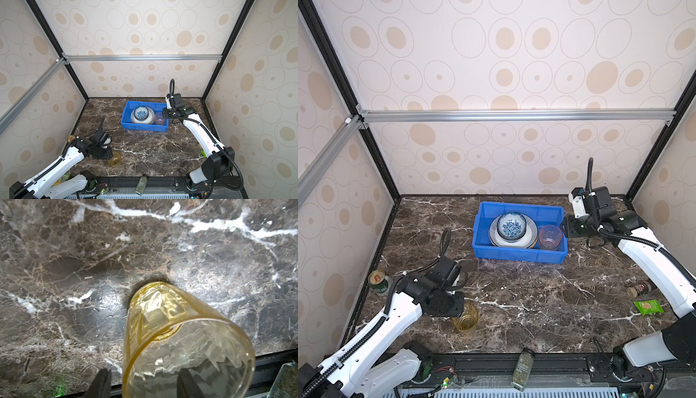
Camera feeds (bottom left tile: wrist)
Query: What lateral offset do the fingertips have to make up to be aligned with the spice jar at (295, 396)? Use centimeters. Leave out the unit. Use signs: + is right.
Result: 19.0
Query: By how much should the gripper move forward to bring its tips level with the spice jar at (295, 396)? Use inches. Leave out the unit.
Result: 2.7
